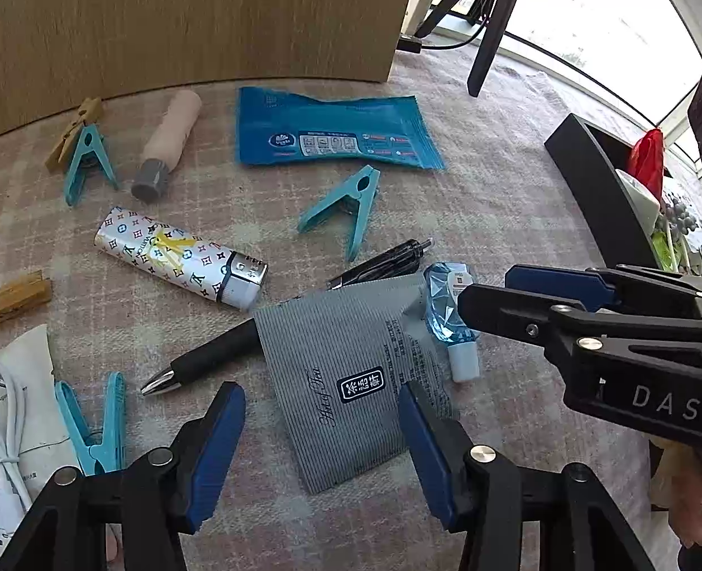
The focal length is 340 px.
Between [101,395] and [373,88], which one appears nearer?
[101,395]

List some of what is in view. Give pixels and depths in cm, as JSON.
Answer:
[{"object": "grey pouch", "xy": [345, 366], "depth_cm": 12.3}]

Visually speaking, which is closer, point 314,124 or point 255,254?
point 255,254

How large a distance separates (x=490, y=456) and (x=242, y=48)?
0.793 feet

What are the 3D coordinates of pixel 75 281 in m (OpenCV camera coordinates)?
(-0.123, -0.003, 0.118)

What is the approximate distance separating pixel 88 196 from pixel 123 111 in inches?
2.76

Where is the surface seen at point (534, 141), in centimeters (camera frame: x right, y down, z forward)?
(17.1, -13.3, 26.5)

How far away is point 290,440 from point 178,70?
8.76 inches

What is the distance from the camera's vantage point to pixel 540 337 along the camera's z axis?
0.339 ft

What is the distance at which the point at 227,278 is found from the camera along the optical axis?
12.9 cm

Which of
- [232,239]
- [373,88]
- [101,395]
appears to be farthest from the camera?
[373,88]

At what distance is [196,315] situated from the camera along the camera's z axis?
0.130 m

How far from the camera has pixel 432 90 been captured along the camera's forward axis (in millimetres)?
247

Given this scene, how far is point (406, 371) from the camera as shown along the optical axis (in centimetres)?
13.1

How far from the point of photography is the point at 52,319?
10.8 centimetres

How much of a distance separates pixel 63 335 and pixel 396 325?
0.142m

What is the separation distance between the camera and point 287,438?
12.2cm

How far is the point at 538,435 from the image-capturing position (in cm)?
15.1
